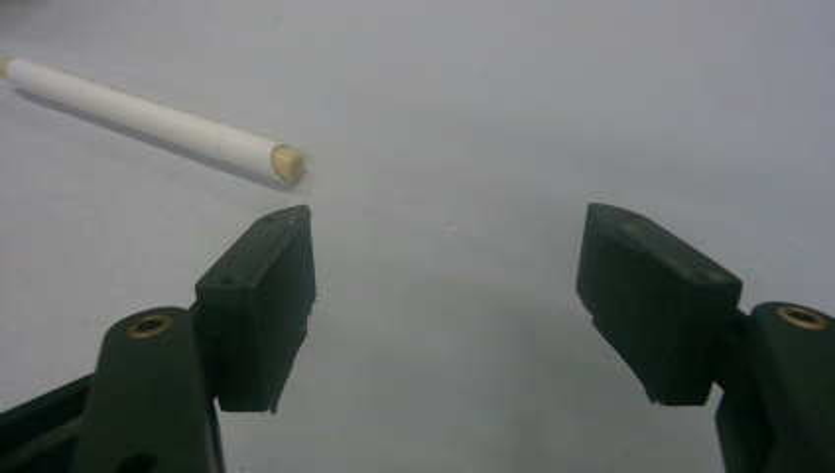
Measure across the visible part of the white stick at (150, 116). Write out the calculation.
Actual span ~ 1.2 cm
Endpoints: (145, 132), (156, 102)
Apparent span = sqrt((156 - 145)**2 + (132 - 102)**2) = 32 px
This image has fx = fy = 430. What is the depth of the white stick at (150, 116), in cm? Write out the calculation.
Depth = focal length * actual span / apparent span = 430 * 1.2 / 32 = 16.1 cm
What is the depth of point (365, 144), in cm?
15.9
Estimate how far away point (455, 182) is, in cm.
14.9
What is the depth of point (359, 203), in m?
0.148
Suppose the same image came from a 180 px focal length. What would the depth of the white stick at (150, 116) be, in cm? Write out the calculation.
Depth = focal length * actual span / apparent span = 180 * 1.2 / 32 = 6.8 cm
